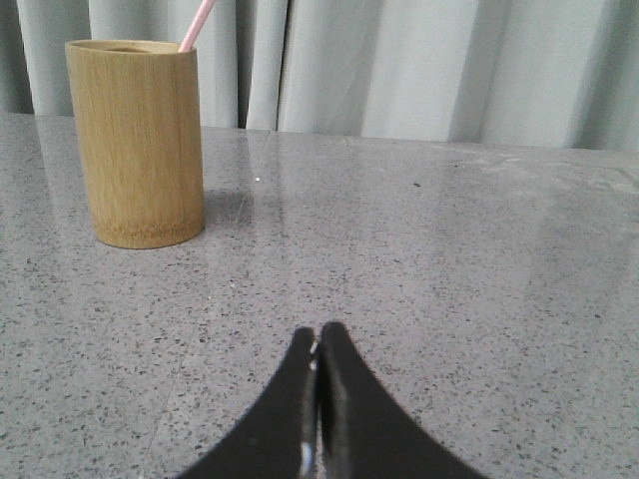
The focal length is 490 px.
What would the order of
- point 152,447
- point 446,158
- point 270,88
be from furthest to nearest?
1. point 270,88
2. point 446,158
3. point 152,447

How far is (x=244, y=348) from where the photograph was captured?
0.252 m

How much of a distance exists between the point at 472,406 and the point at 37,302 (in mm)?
236

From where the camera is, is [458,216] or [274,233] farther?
[458,216]

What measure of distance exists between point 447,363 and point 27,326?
0.218 metres

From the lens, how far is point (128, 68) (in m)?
0.290

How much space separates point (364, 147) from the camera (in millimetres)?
626

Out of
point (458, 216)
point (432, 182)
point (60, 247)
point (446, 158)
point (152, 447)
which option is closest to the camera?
point (152, 447)

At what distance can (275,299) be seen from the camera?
0.966ft

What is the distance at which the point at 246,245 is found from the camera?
0.356 meters

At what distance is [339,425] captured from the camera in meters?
0.075

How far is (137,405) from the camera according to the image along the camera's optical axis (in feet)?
0.701

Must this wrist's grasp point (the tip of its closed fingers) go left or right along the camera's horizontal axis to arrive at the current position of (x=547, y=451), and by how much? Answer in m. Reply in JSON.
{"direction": "right", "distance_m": 0.093}

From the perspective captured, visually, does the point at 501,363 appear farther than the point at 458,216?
No

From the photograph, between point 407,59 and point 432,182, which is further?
point 407,59

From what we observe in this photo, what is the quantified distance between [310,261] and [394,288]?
0.205ft

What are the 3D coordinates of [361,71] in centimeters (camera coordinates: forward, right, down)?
(68.5, 6.3, -21.8)

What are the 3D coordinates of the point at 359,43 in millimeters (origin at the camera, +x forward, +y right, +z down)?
(666, 59, -249)

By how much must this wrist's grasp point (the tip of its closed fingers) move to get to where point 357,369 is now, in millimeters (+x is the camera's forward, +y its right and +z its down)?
(-26, 5, -6)

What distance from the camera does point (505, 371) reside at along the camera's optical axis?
9.84 inches

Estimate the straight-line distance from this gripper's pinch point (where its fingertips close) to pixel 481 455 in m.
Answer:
0.123

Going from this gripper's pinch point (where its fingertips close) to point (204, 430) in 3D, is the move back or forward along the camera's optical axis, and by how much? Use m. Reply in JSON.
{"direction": "forward", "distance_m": 0.087}

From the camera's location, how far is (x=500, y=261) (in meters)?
0.361

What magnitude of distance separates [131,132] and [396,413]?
0.275 m

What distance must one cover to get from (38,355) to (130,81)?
16.0cm

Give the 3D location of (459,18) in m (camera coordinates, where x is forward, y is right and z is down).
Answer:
(0.622, 0.180, -0.263)

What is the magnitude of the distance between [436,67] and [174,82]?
0.444 metres
